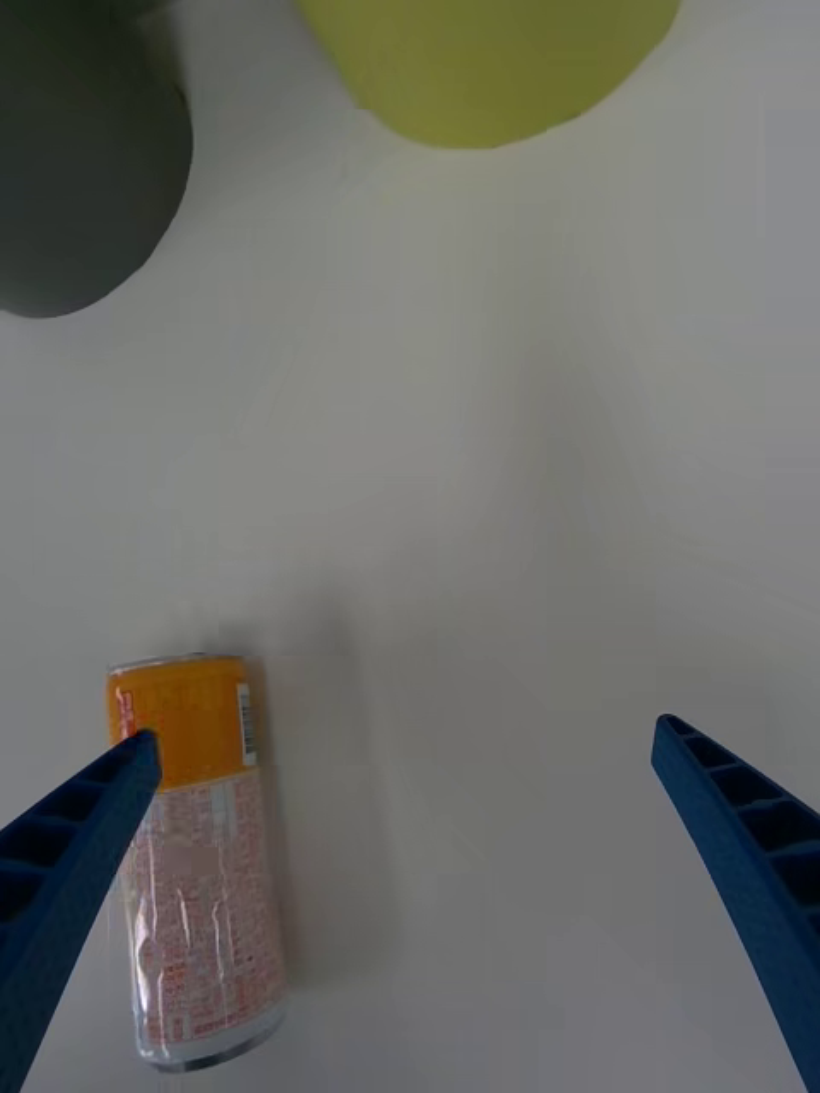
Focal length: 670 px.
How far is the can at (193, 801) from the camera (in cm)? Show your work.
Real size ≈ 12.9 cm
Edge pixels: (182, 658), (215, 1063)
Size in pixels = sqrt((215 - 182)^2 + (1063 - 658)^2) = 406 px
Distance = focal length * real size / size in pixels = 670 * 12.9 / 406 = 21.3 cm
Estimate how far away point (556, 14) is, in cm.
22.5
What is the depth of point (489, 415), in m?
0.27
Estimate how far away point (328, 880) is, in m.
0.26
